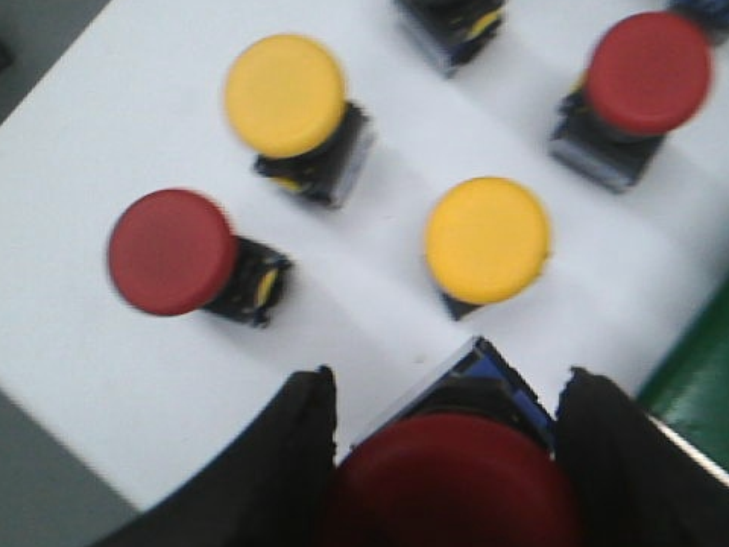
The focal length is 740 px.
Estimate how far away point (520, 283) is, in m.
0.218
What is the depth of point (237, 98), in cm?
22.9
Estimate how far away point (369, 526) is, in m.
0.102
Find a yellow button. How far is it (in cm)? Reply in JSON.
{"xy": [284, 85], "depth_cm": 22.9}
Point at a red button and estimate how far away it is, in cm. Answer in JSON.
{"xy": [172, 248], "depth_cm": 22.2}
